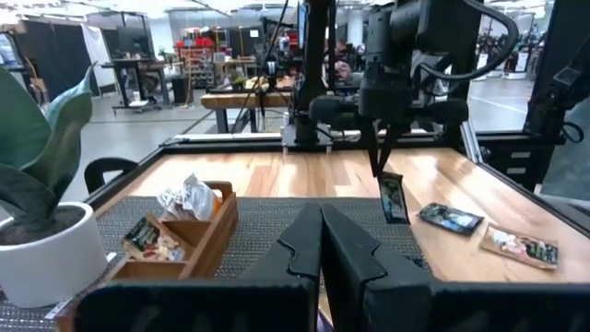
| the wooden tray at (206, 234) offset from fingertips | 0.116 metres to the left, then 0.132 metres down, then 0.200 metres forward |
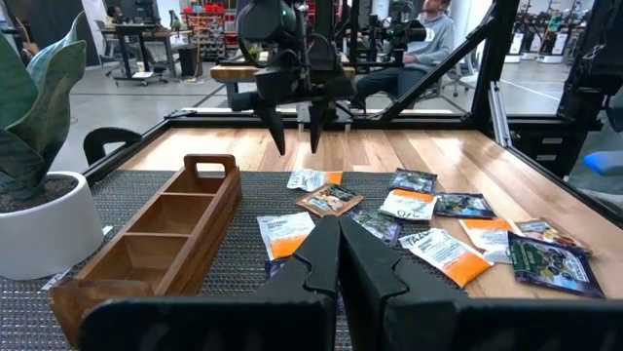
| the wooden tray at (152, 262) offset from fingertips | 0.170 metres to the left, then 0.128 metres down, then 0.165 metres forward |
